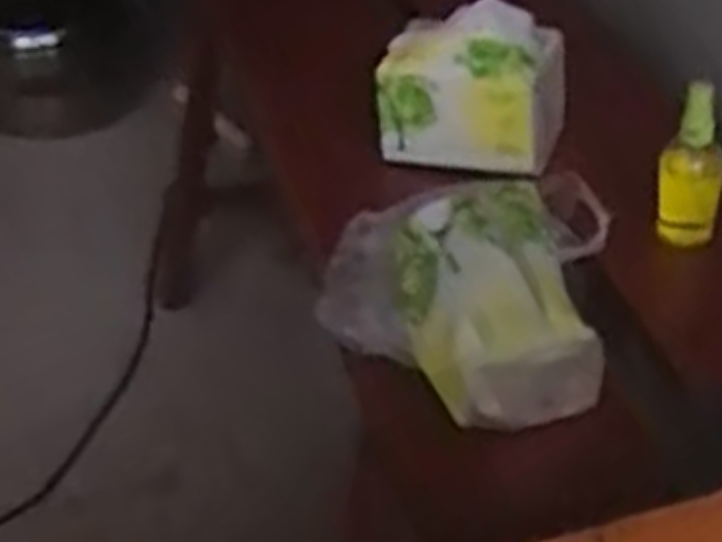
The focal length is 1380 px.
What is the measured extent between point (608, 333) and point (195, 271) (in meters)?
0.843

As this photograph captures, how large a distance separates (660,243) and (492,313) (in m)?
0.248

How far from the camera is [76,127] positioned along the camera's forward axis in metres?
2.051

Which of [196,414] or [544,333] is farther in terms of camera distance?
[196,414]

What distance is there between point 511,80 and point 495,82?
16 mm

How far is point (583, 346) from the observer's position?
31.28 inches

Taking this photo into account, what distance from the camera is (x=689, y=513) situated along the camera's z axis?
1.599ft

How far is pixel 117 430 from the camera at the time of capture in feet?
4.888

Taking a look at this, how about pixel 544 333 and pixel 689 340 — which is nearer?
pixel 544 333

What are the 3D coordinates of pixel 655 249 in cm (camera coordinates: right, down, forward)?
(21.4, -1.6, 99.5)

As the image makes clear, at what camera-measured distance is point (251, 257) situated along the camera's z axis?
1.746m

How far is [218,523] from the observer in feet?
4.789

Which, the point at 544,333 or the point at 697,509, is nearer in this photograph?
the point at 697,509

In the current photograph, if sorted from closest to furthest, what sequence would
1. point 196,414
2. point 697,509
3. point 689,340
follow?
point 697,509, point 689,340, point 196,414

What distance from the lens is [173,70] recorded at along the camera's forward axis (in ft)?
6.409

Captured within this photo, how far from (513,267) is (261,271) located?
3.214 ft

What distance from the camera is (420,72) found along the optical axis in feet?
3.479

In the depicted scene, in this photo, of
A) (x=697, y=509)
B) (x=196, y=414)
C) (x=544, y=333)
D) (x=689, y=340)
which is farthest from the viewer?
(x=196, y=414)

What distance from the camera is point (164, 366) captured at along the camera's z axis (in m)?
1.850

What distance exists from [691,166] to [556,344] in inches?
9.75

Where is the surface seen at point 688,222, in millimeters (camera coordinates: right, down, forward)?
(237, -35, 988)

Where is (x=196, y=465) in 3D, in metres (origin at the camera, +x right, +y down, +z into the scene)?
(-0.165, 0.197, 1.432)

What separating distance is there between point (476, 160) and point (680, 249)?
186mm
